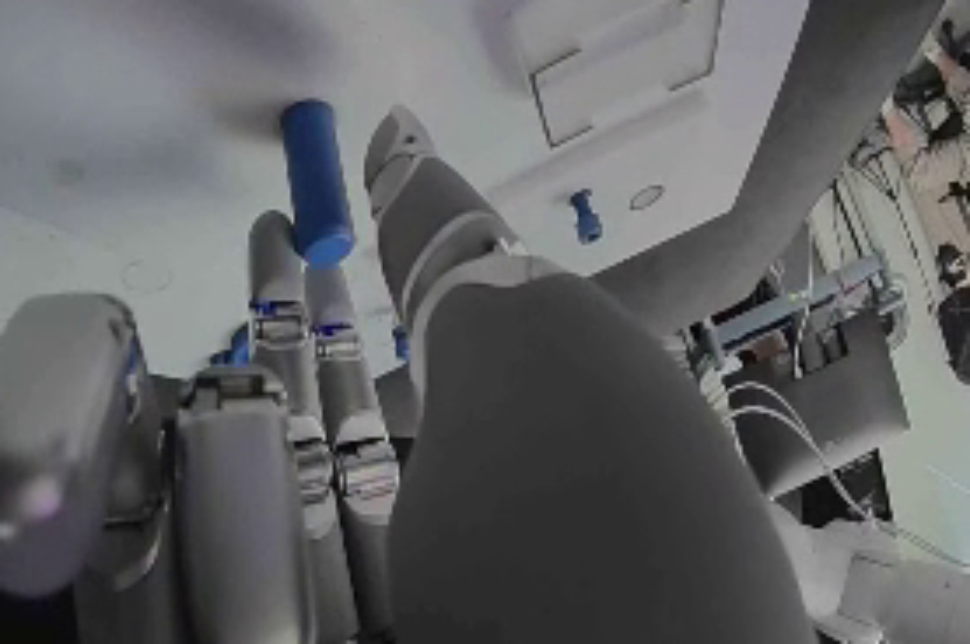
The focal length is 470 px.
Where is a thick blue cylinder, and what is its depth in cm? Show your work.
Pixel: (309, 131)
Endpoints: (308, 102), (327, 265)
Span in the image = √((327 - 308)² + (265 - 102)²) = 164 px
Physical span ≈ 4.1 cm
Distance from the camera = focal length × physical span / span in the image = 470 × 4.1 / 164 = 11.7 cm
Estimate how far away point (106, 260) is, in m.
0.163
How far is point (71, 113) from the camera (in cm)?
10.1
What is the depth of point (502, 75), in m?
0.154
